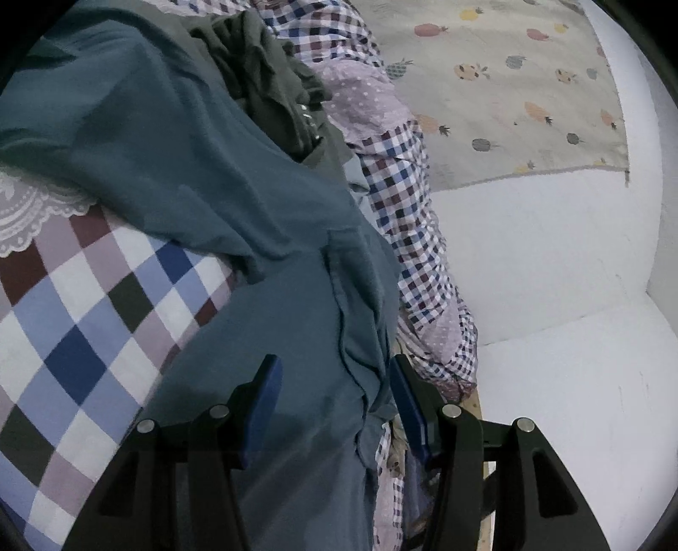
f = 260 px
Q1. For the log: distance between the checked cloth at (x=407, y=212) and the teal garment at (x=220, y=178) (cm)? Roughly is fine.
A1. Approx. 58 cm

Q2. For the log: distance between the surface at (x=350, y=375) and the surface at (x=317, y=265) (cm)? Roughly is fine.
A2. Approx. 12 cm

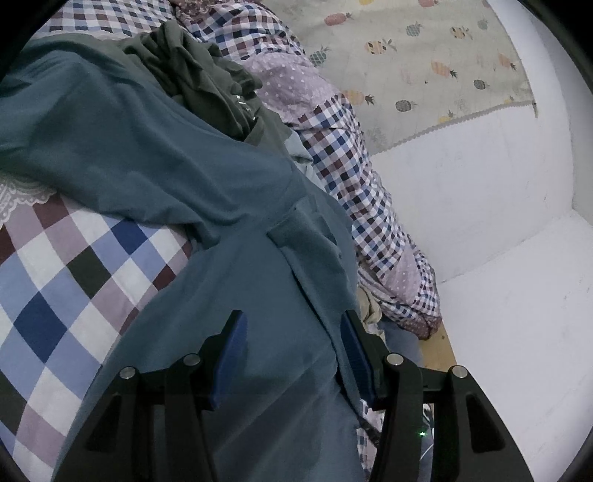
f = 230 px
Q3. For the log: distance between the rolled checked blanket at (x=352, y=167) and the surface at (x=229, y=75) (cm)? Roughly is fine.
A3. Approx. 45 cm

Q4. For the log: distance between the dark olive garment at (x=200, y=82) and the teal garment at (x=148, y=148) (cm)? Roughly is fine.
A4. Approx. 13 cm

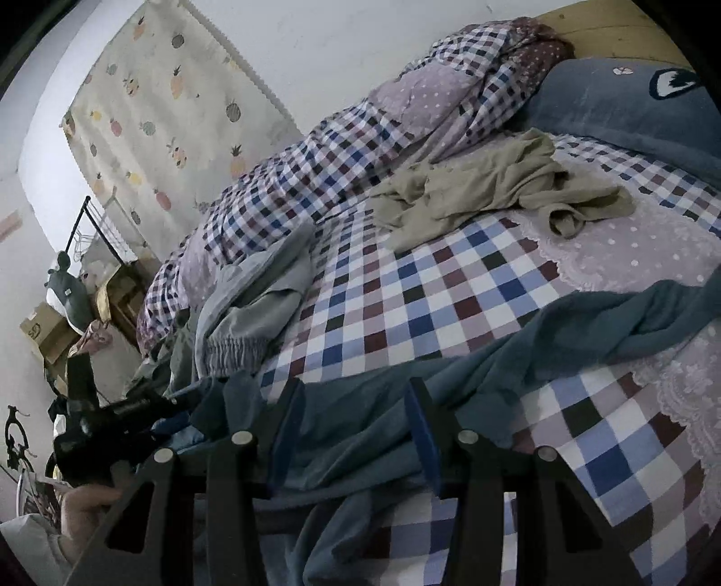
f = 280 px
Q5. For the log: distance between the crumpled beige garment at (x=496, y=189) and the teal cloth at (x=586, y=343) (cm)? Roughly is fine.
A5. Approx. 23 cm

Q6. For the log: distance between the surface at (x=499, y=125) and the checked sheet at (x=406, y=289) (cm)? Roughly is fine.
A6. Approx. 62 cm

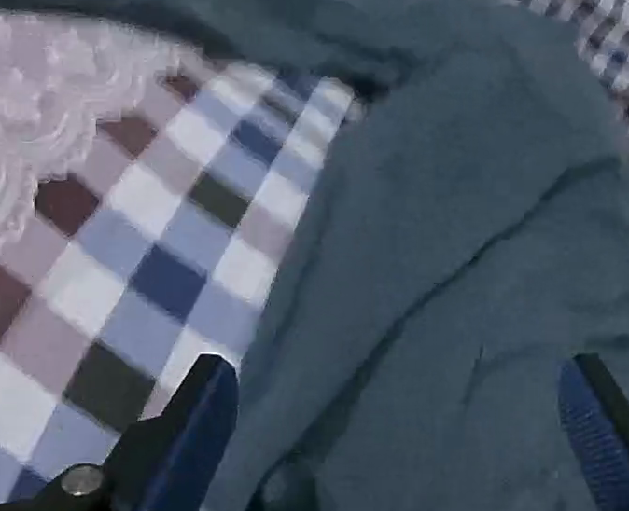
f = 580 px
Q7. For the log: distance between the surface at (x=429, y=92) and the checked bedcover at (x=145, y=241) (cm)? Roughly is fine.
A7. Approx. 24 cm

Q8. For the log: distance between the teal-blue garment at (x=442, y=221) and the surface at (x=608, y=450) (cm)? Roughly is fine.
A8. Approx. 24 cm

